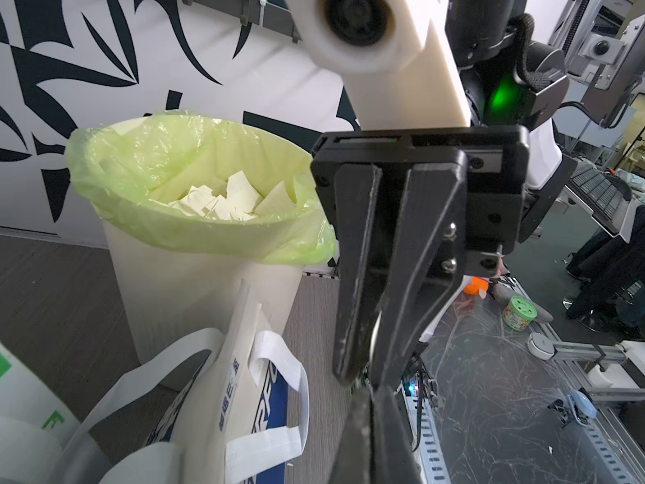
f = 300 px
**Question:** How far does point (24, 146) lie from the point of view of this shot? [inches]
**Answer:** 24.0 inches

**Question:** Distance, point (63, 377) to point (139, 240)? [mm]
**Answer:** 285 millimeters

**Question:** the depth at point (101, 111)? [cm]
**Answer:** 57.9 centimeters

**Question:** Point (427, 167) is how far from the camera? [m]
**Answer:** 0.110 meters

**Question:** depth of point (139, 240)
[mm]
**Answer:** 313 millimeters

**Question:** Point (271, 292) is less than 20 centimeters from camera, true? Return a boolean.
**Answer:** False

